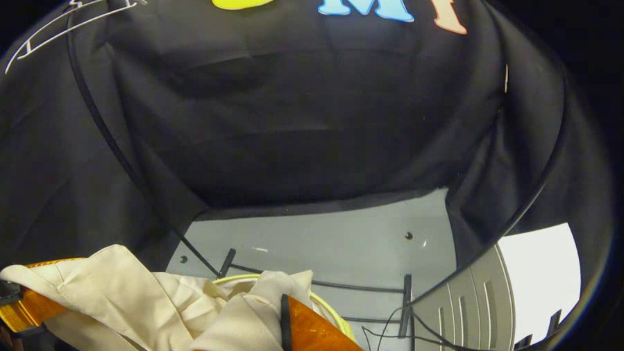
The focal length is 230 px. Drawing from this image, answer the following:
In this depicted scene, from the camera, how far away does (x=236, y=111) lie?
78.3 cm

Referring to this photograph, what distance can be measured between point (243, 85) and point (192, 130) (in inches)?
11.70

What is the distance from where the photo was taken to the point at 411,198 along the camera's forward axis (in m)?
1.154

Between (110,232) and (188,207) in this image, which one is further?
(188,207)

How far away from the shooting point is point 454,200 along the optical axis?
103.7cm

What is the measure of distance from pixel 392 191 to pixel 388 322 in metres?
0.757

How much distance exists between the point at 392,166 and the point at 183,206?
112.1cm

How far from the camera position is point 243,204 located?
1.128 m

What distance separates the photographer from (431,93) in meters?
0.781

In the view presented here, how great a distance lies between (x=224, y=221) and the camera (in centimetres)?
117.3

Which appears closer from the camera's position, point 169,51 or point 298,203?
point 169,51

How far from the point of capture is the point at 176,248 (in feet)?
3.541

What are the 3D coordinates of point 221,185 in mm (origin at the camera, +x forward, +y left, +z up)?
(1014, 441, -48)

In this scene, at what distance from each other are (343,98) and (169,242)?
4.069ft

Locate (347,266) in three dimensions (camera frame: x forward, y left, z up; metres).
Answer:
(0.911, -0.171, -0.452)

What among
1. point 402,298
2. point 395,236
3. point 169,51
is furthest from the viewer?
point 395,236

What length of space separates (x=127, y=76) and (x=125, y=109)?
0.581 feet

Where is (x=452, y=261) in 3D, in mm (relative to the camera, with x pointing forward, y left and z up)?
(840, -703, -430)

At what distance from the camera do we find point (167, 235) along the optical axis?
3.369 ft

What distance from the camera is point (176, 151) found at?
0.850 meters

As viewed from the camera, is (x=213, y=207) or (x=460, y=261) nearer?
(x=460, y=261)

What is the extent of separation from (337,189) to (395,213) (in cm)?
34.1

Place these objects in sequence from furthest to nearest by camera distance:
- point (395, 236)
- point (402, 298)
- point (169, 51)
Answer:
point (395, 236)
point (402, 298)
point (169, 51)
